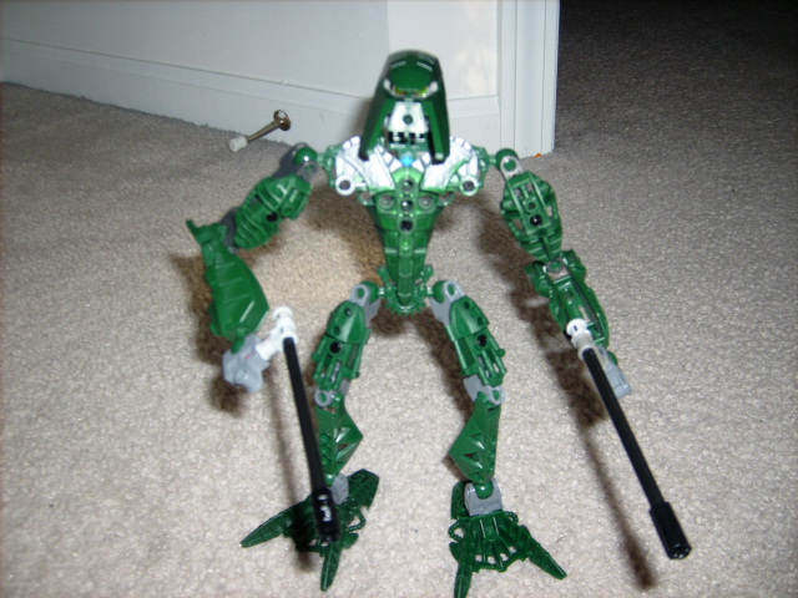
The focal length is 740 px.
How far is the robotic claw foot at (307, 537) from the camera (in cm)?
37.2
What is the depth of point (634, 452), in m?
0.266
